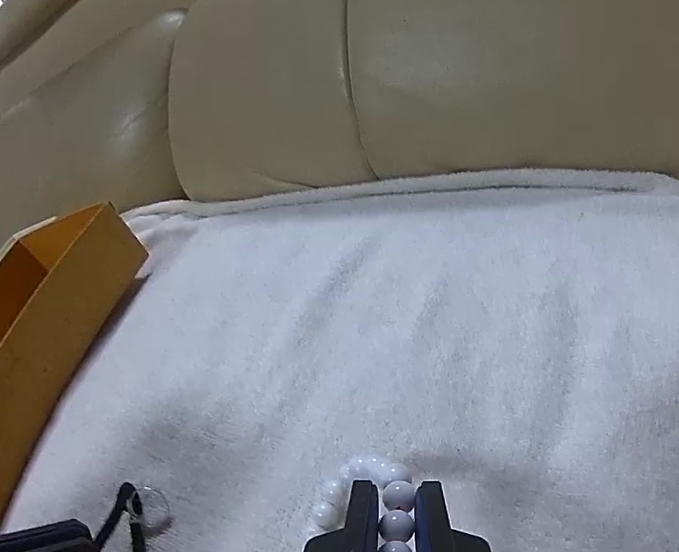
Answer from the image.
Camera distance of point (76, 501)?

8.5 inches.

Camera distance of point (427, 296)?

9.5 inches.

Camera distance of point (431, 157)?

12.9 inches.

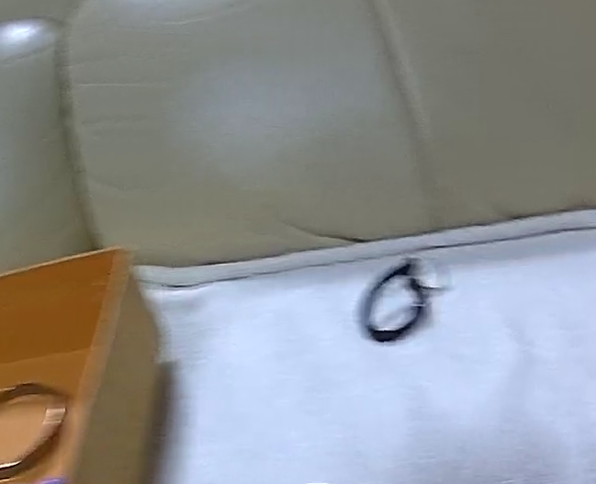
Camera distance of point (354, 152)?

14.3 inches.

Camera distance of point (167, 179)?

15.3 inches.

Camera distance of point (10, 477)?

8.9 inches.

